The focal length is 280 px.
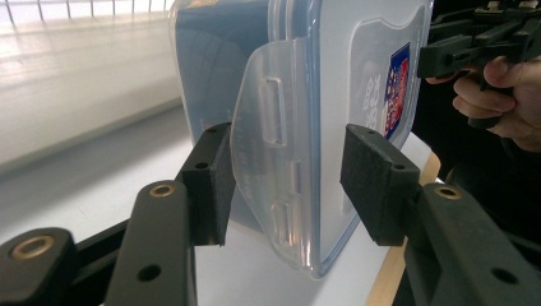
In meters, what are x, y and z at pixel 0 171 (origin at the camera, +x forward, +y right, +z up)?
(0.188, -0.185, -0.012)

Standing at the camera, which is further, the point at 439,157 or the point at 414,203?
the point at 439,157

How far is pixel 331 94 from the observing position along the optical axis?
0.113 meters

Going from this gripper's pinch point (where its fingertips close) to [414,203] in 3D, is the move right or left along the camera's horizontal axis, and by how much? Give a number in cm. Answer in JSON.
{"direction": "right", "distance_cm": 3.1}

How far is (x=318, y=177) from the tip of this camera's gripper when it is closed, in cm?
1.3

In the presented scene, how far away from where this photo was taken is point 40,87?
0.237 metres

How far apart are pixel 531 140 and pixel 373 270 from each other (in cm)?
20.2

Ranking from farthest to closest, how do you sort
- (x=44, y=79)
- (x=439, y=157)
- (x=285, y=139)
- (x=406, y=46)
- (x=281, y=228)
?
(x=439, y=157) → (x=44, y=79) → (x=406, y=46) → (x=281, y=228) → (x=285, y=139)

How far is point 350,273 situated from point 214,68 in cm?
22.8

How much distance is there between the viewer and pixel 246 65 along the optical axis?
0.335ft

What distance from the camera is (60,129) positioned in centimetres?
21.9

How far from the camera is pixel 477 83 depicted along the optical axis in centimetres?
26.6

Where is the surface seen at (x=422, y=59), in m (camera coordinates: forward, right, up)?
(0.206, 0.114, 0.071)

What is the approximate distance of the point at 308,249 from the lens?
0.130 metres

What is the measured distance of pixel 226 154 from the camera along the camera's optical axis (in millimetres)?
98

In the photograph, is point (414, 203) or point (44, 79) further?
point (44, 79)

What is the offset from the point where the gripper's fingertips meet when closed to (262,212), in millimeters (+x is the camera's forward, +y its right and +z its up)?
(23, -14, -27)

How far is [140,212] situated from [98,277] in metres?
0.017

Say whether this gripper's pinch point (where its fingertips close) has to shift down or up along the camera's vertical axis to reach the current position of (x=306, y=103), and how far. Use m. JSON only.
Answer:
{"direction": "up", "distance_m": 0.019}

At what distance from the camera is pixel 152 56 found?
1.048ft

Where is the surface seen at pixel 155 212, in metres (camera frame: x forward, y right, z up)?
(0.066, -0.028, -0.014)

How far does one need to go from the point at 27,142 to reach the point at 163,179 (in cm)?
10.0

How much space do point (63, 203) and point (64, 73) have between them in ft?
0.430

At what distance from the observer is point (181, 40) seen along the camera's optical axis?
0.423 ft

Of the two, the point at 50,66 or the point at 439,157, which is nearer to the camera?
the point at 50,66

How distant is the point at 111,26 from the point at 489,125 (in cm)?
42.9

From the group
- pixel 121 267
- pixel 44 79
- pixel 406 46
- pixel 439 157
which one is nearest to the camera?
pixel 121 267
